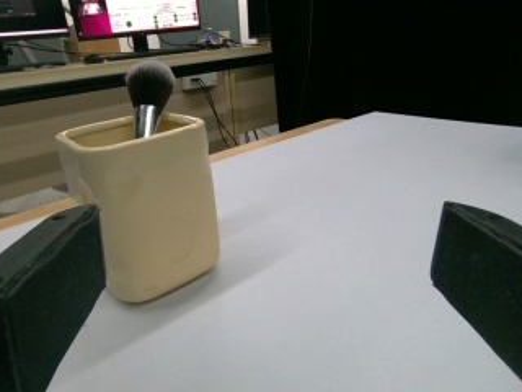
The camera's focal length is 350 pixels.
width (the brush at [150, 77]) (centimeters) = 2.8
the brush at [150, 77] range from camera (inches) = 9.9
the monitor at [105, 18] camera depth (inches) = 66.5
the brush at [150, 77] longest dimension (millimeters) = 46
